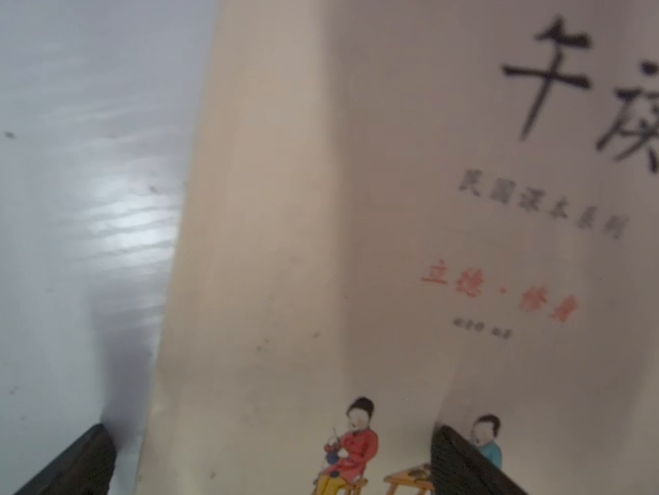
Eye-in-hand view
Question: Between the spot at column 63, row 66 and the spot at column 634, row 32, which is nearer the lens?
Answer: spot at column 63, row 66

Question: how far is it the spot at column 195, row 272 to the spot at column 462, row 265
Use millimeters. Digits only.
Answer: 60

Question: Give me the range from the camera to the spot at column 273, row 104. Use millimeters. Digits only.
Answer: 63

